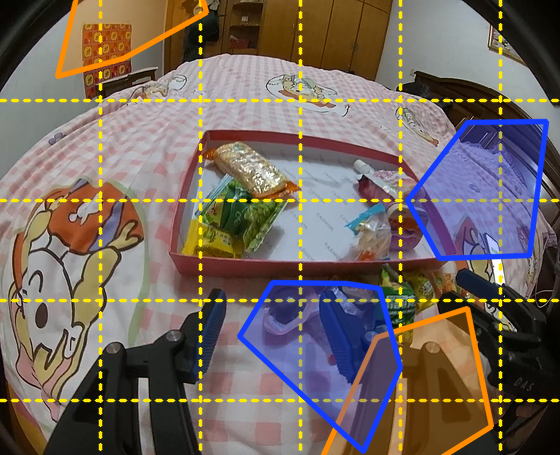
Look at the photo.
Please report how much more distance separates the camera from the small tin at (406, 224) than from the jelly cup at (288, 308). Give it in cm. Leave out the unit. 3.6
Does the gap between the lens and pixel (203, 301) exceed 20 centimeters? no
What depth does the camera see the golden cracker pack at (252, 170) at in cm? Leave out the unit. 20.2
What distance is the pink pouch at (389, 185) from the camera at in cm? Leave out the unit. 20.2
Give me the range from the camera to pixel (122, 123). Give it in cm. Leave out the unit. 29.5
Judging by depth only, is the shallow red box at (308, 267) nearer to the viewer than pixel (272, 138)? yes
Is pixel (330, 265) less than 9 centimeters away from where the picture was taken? no
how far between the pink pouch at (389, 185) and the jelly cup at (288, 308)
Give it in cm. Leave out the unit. 16.9
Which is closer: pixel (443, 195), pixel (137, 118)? pixel (443, 195)
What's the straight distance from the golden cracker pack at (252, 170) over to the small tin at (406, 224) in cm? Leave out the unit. 15.9
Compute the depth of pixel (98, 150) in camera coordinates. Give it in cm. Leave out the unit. 22.7
